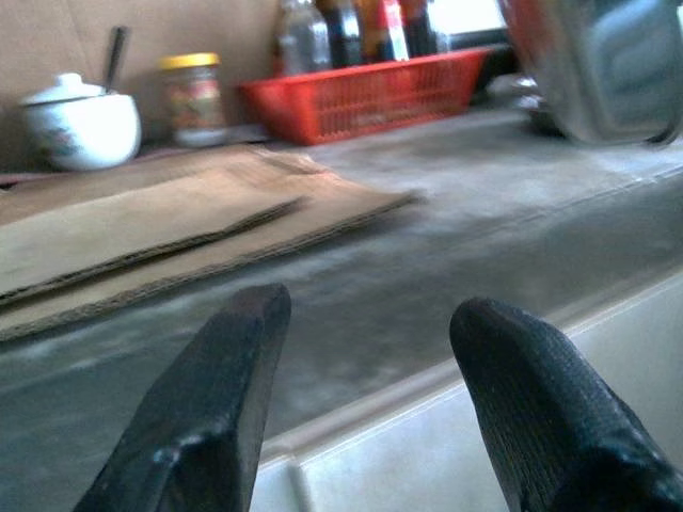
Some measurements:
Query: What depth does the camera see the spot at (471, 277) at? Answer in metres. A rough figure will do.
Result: ~0.22 m
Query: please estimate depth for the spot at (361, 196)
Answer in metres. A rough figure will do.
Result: ~0.27 m
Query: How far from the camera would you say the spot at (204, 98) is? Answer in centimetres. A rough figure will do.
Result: ~57 cm
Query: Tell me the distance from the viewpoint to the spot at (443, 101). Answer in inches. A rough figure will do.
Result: ~23 in
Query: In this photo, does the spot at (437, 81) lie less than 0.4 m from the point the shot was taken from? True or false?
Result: false
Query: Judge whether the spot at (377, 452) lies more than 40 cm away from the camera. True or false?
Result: false
